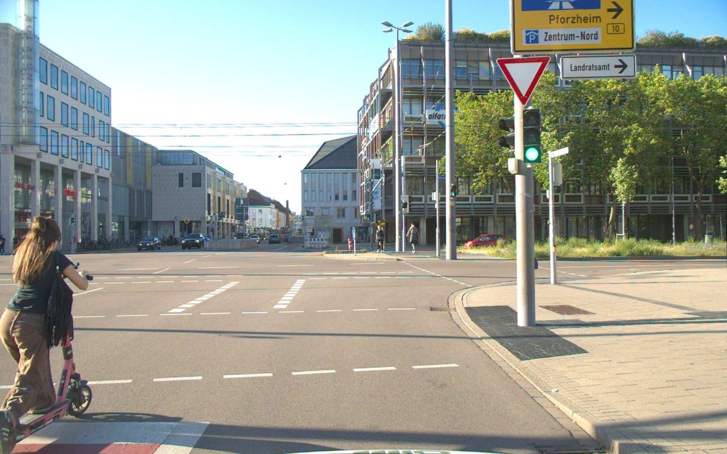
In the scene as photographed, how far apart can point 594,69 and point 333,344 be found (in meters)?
5.65

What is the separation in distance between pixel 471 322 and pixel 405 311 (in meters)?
1.72

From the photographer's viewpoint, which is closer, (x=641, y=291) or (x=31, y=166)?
(x=641, y=291)

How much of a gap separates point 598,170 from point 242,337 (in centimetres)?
5346

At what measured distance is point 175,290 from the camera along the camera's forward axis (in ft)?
51.1

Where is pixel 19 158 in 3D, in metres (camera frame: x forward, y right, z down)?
(61.54, -35.22, -6.19)

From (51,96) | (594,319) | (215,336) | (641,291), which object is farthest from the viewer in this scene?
(51,96)

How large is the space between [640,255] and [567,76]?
2139 cm

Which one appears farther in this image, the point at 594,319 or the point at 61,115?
the point at 61,115

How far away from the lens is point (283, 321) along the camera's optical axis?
10161 millimetres

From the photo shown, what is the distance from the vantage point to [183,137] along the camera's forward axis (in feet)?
113

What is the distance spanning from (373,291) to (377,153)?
5365 centimetres

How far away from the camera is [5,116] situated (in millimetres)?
58801

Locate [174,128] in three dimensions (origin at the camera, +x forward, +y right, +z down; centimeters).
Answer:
(3164, -1007, -471)

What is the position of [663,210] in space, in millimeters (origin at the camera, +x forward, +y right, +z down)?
(68171, 32734, -1312)

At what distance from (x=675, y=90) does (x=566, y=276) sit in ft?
139

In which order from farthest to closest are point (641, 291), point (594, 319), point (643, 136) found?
point (643, 136) → point (641, 291) → point (594, 319)

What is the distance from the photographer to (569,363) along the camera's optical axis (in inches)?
272

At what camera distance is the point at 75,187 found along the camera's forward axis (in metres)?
73.8

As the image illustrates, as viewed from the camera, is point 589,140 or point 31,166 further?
point 31,166

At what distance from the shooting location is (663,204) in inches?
2657

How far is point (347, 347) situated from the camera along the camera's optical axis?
7865mm

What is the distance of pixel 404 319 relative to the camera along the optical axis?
10480 mm
